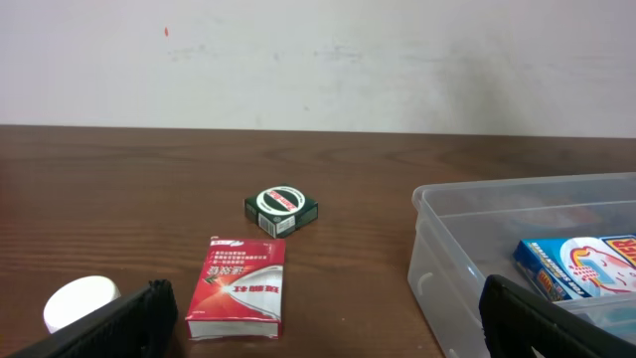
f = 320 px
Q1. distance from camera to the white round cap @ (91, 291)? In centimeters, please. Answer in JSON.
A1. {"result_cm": 16.5}

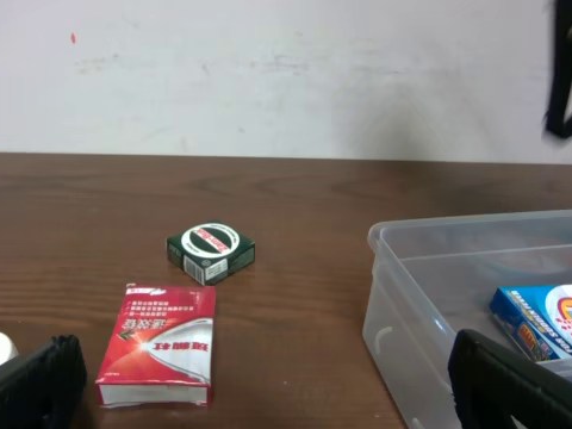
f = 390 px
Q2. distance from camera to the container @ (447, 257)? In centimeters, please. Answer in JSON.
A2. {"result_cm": 31.0}

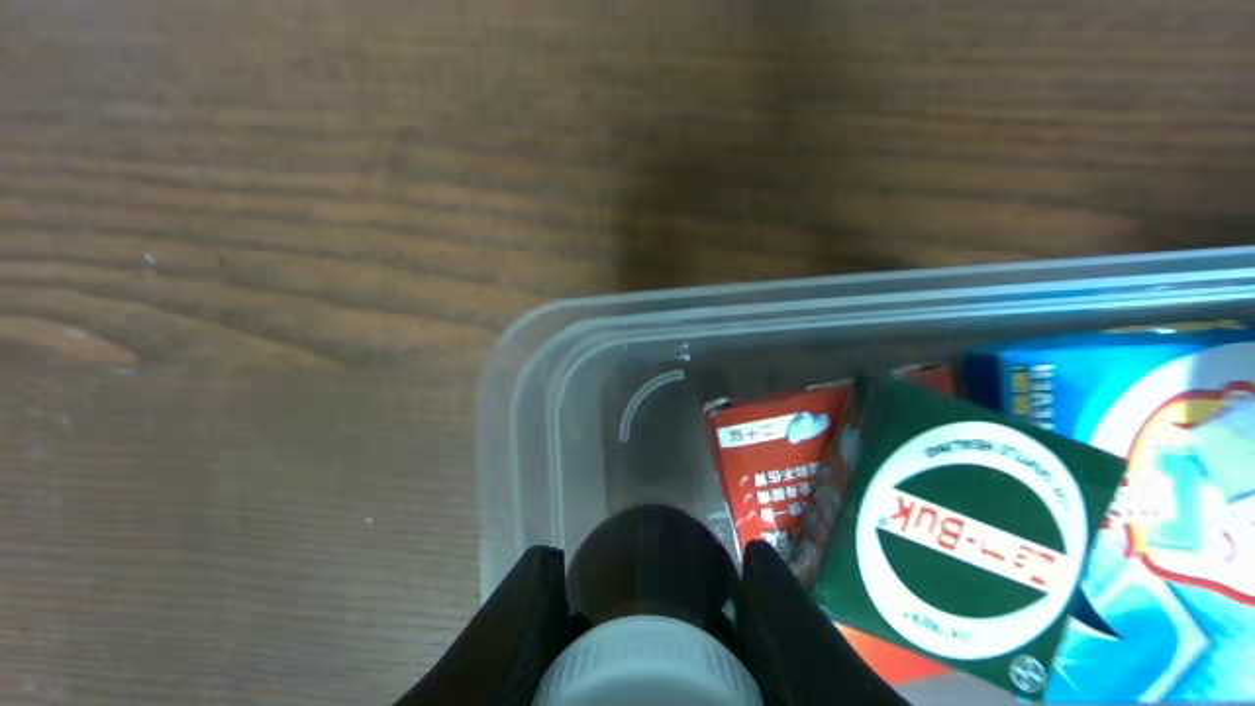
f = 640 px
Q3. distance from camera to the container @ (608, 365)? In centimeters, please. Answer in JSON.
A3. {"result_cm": 21.6}

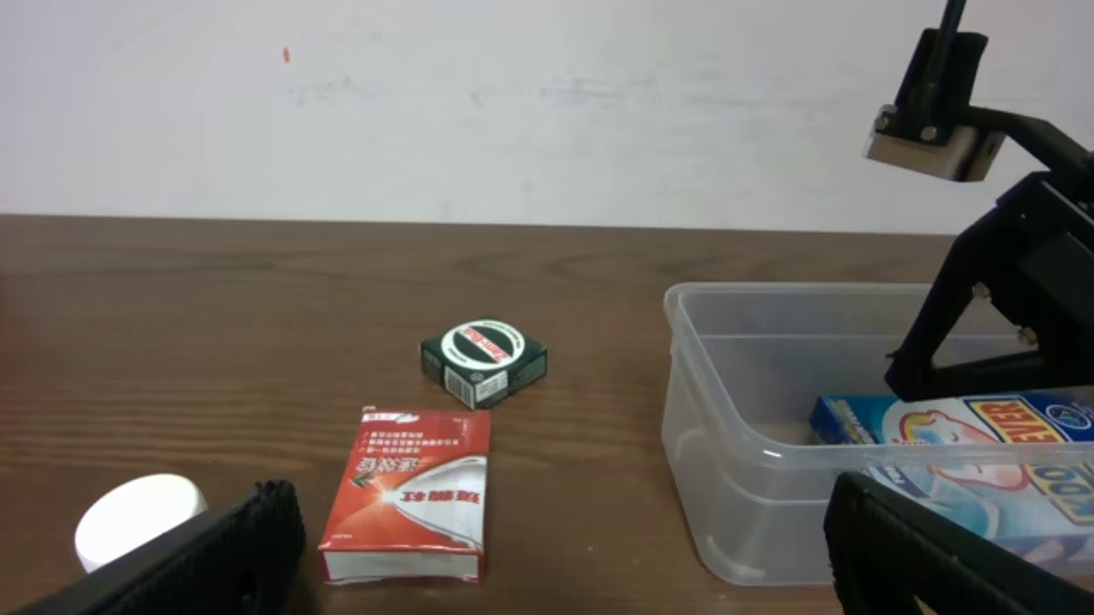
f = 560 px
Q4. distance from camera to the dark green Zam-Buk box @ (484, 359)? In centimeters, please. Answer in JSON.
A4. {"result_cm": 36.3}

